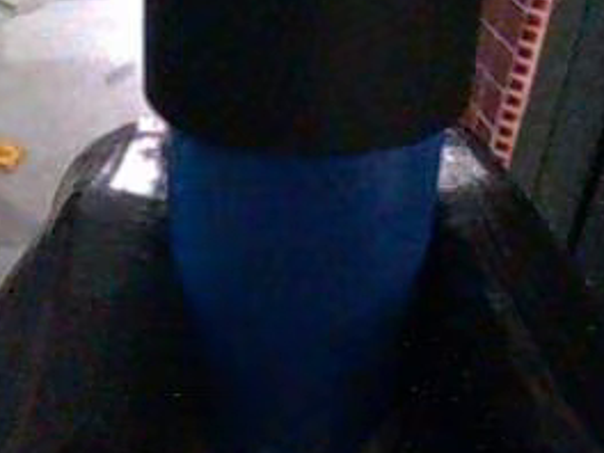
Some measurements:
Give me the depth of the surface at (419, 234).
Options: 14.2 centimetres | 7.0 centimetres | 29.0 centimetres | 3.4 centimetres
7.0 centimetres
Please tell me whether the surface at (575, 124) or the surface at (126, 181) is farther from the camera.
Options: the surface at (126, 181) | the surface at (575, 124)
the surface at (575, 124)
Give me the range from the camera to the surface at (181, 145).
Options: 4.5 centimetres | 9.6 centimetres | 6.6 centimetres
6.6 centimetres
